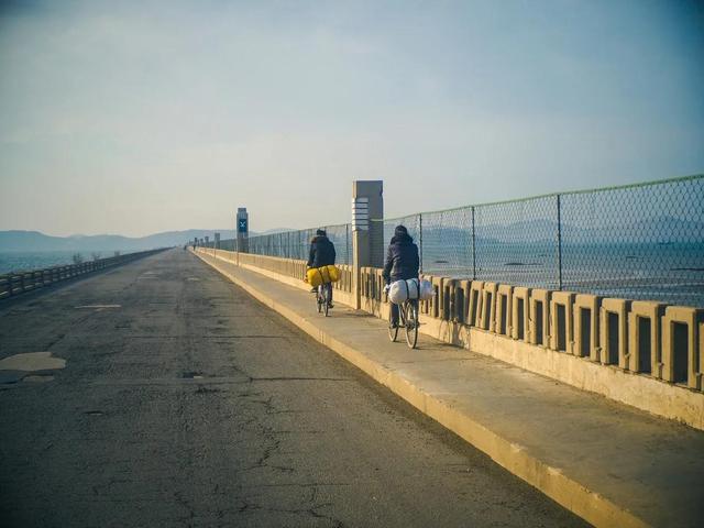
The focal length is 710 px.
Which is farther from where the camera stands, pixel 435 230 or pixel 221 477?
pixel 435 230

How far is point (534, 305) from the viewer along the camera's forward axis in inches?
367

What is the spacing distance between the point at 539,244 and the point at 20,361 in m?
8.48

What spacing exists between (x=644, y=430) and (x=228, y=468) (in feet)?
12.1

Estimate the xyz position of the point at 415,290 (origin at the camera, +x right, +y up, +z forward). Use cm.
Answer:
(105, -45, 1177)

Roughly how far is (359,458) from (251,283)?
26540 millimetres

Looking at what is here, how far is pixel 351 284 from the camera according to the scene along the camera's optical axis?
20.3 metres

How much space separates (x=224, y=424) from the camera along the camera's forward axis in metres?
7.52

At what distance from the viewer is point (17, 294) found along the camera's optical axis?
1164 inches

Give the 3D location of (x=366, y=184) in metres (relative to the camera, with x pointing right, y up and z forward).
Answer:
(0.38, 2.05, 18.20)

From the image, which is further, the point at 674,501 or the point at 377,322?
the point at 377,322

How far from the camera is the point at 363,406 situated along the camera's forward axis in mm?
8453

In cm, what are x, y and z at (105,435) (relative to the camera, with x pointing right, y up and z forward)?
(-247, -171, 709)

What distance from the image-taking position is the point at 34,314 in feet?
66.9

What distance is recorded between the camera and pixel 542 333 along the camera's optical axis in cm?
919

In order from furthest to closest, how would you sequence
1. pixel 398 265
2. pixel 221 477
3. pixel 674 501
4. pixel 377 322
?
1. pixel 377 322
2. pixel 398 265
3. pixel 221 477
4. pixel 674 501

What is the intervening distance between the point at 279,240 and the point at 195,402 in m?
30.0

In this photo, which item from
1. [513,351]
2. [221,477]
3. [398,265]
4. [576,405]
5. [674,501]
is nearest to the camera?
[674,501]

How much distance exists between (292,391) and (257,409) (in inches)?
45.3

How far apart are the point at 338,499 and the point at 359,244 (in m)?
13.5

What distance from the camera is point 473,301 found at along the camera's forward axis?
11.4 metres

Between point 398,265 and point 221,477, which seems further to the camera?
point 398,265

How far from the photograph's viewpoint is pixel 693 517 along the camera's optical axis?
430 centimetres
